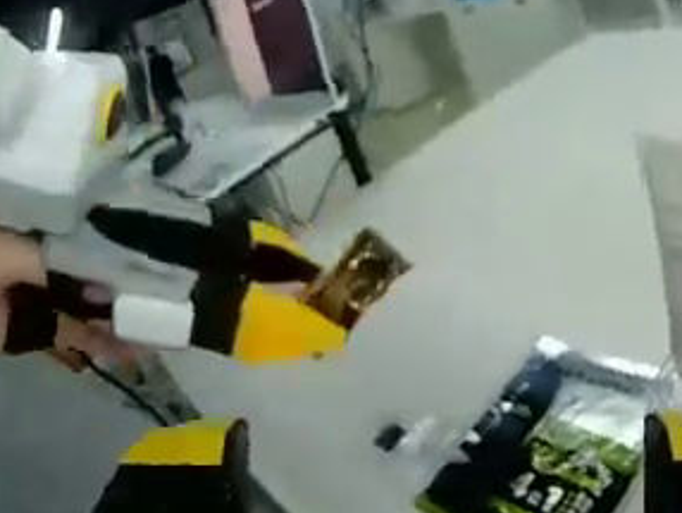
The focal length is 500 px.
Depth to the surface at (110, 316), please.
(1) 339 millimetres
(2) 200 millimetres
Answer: 2
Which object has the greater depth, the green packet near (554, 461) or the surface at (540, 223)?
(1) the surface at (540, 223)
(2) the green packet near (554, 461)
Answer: 1
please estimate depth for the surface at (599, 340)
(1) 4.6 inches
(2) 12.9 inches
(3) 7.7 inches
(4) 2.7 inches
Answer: 2
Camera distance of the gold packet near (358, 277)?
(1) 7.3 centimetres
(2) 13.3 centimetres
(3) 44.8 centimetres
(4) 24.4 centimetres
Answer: 4
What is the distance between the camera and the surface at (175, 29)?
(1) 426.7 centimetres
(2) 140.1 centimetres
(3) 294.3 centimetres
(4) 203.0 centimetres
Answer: 1
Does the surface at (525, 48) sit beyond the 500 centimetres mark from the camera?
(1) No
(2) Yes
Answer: 1
